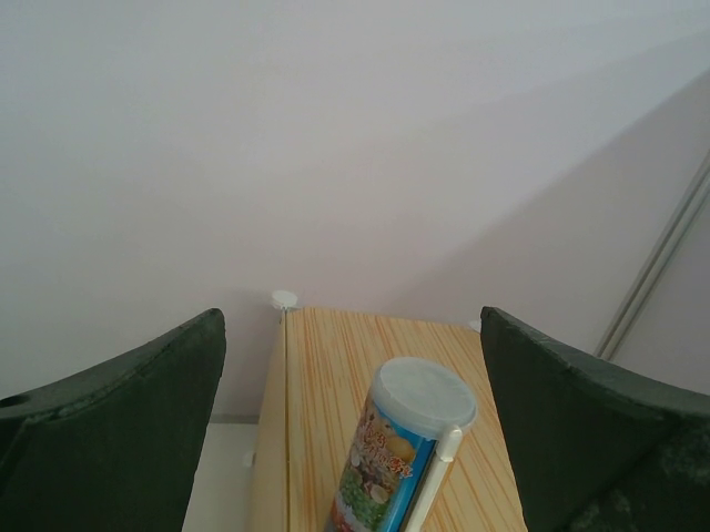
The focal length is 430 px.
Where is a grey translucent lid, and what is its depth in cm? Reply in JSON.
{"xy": [425, 398], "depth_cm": 25.0}
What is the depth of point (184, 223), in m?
0.633
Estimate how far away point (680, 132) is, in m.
0.757
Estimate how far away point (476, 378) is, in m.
0.554
